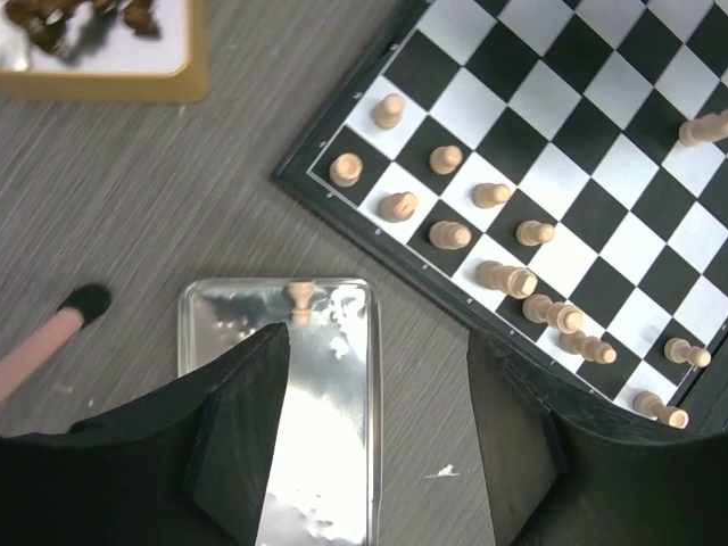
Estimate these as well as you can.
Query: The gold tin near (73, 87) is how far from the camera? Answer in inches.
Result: Roughly 10.1 inches from the viewpoint.
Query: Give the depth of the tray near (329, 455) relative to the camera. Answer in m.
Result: Roughly 0.320 metres.
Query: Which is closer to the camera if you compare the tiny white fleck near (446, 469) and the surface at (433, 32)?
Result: The closer one is the surface at (433, 32).
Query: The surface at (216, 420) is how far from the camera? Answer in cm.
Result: Roughly 8.7 centimetres.
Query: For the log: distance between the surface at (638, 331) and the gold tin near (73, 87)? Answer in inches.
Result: That's roughly 14.3 inches.
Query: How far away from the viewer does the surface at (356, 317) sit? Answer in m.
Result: Roughly 0.315 metres.
